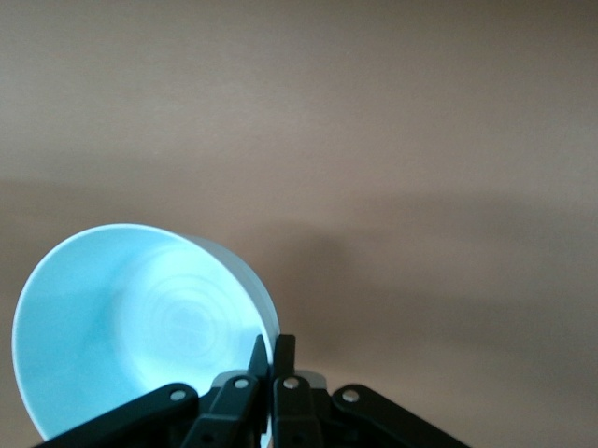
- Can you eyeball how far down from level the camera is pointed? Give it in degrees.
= 77
